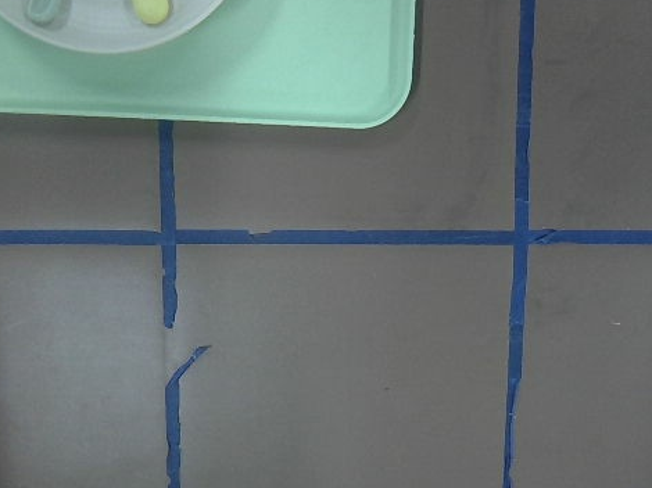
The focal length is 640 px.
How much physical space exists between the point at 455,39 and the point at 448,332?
0.201 m

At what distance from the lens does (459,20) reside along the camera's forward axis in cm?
43.8

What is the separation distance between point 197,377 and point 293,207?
138mm

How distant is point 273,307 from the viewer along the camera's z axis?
17.85 inches

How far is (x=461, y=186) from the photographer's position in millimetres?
445

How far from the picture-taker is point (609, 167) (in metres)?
0.442

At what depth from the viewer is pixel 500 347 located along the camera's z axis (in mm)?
452

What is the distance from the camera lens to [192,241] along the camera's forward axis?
1.482ft

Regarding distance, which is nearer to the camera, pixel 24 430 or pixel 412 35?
pixel 412 35

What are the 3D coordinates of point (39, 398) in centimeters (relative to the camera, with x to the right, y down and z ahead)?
(-20.1, 10.9, 46.1)

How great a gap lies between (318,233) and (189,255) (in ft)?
0.296

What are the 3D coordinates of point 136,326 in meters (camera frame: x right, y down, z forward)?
(-0.132, 0.058, 0.456)

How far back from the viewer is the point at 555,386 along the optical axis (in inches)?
17.83

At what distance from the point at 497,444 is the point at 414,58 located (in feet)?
0.917

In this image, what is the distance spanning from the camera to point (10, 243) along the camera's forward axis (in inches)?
17.89

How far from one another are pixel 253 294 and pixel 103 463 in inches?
6.44

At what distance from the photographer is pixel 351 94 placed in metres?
0.441

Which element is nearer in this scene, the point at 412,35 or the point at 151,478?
the point at 412,35

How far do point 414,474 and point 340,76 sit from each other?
287mm

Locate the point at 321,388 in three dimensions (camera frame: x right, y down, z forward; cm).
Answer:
(-0.3, 10.4, 45.6)
